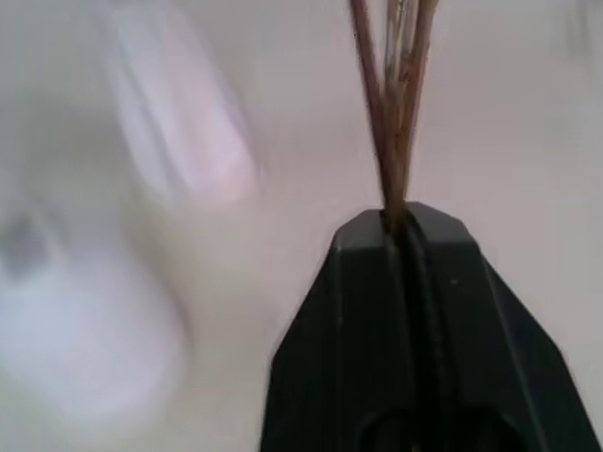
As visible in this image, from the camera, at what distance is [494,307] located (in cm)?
6.7

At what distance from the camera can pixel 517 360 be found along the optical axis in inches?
2.46

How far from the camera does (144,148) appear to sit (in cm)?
35.3

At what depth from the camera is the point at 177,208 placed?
36.8 cm

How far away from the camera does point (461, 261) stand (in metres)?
0.073

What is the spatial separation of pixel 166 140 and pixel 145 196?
0.053 metres

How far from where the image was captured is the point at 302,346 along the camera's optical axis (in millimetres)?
69

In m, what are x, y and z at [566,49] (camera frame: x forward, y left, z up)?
(0.398, -0.190, 0.126)

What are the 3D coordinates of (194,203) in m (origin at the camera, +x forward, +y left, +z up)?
(0.367, 0.065, 0.014)

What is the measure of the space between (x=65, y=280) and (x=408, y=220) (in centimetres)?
18.2

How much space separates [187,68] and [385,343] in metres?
0.282

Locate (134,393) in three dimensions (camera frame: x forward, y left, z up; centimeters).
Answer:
(27.0, 7.3, -7.3)

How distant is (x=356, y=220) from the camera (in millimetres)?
87

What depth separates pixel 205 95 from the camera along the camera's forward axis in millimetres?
332

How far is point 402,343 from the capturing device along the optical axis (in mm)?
64

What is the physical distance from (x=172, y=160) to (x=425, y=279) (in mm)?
297
